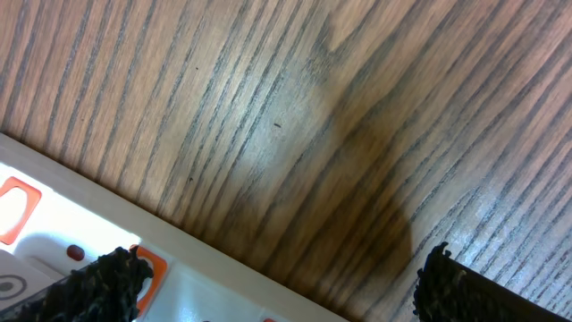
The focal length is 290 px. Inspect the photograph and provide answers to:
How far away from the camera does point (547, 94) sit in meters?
0.09

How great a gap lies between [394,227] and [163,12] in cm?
11.9

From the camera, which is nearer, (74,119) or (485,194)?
(485,194)

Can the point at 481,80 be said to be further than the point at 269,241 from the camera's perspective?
No

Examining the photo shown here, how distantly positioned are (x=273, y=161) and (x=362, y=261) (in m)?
0.05

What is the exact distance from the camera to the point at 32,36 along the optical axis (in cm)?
12.0

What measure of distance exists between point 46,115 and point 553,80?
0.19 metres

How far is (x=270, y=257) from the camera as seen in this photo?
11.8 cm

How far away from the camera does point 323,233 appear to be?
0.11 metres

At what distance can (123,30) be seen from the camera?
11.3 cm

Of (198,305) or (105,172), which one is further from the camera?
(105,172)

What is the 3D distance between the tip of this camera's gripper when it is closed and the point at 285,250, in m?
0.02

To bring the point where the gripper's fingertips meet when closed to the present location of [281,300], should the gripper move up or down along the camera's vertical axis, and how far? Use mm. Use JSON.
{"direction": "down", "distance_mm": 17}

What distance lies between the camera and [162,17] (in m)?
0.11

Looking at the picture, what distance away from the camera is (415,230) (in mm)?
107

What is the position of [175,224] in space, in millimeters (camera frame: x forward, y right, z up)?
(123, -46, -28)

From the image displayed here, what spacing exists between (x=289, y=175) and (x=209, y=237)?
0.142ft

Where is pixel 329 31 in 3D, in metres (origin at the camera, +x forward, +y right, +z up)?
(0.102, 0.016, 0.045)

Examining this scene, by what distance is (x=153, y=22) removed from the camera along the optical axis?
4.35 inches

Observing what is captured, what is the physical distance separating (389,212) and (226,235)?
0.213 feet

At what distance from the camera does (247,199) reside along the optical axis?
0.379 feet

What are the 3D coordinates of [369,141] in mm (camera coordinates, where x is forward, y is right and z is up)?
(105, 31, 7)

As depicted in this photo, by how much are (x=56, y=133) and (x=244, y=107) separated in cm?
8.6

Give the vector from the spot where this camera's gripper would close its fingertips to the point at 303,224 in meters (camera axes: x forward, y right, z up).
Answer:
(0.018, 0.008, 0.010)

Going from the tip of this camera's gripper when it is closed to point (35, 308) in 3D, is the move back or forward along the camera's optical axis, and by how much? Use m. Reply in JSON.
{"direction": "back", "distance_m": 0.038}
